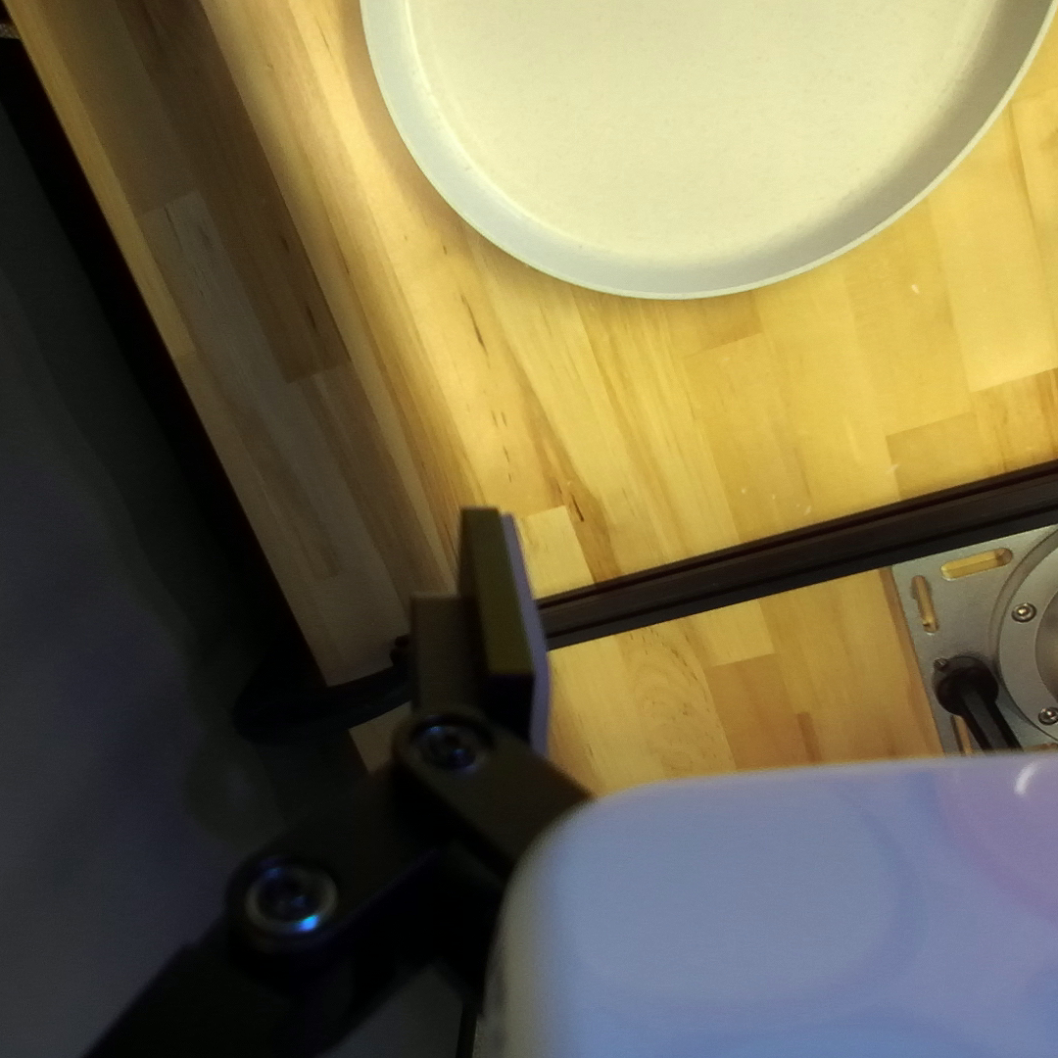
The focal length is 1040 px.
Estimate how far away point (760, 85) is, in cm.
40.3
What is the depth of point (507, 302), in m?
0.458
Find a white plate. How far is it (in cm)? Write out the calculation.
Pixel: (676, 145)
Edges: (409, 148), (969, 148)
Apparent size = 969 − 409 = 560 px
Real size ≈ 21.3 cm
Distance from the camera = focal length × real size ÷ apparent size = 1040 × 21.3 ÷ 560 = 39.6 cm
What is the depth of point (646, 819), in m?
0.075
